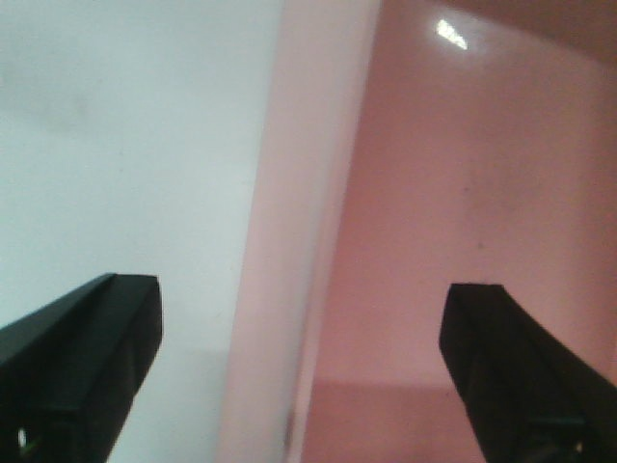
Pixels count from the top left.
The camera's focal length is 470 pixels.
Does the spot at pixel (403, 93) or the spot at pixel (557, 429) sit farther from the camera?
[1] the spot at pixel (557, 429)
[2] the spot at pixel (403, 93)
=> 2
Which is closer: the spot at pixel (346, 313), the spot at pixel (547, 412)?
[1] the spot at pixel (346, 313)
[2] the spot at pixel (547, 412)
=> 2
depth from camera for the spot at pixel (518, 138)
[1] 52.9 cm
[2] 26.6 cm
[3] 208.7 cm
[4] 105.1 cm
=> 2
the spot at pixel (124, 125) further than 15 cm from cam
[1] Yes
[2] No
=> 1
